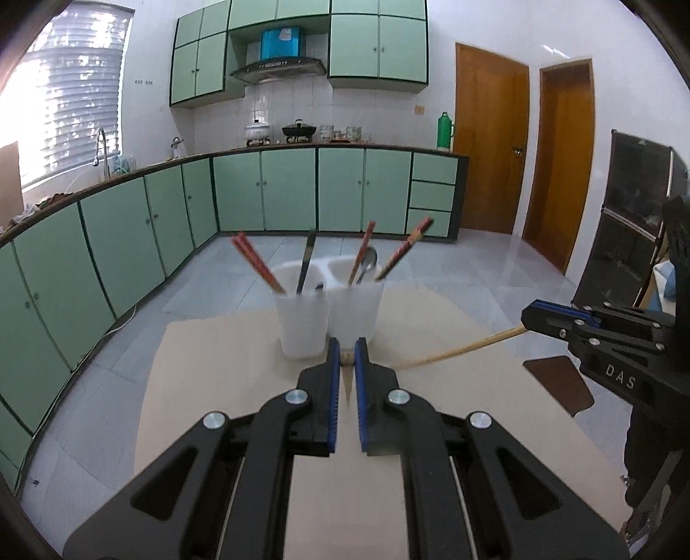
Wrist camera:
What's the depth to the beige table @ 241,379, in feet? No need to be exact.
roughly 1 ft

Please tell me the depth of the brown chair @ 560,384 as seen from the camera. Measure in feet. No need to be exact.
roughly 2 ft

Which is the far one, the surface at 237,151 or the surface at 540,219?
the surface at 540,219

